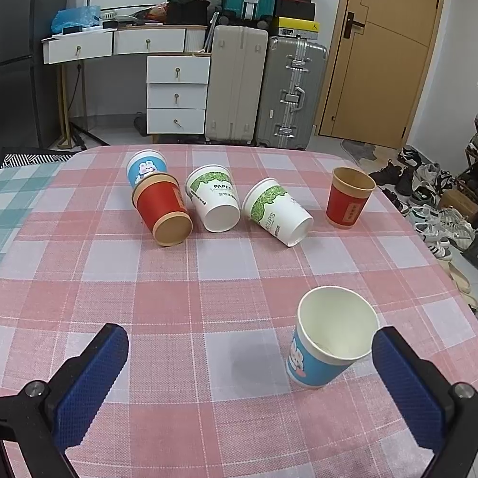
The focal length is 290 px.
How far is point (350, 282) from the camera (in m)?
0.39
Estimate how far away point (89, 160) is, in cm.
56.1
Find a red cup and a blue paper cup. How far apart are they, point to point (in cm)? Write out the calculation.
Red cup: at (157, 199), depth: about 37.3 cm
Blue paper cup: at (147, 162), depth: about 43.6 cm
Gap in the image plane: about 8.1 cm
Depth gap = 43.6 - 37.3 = 6.3 cm
Distance = sqrt(gap in the image plane^2 + depth gap^2) = sqrt(8.1^2 + 6.3^2) = 10.3 cm
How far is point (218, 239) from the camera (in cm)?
41.7
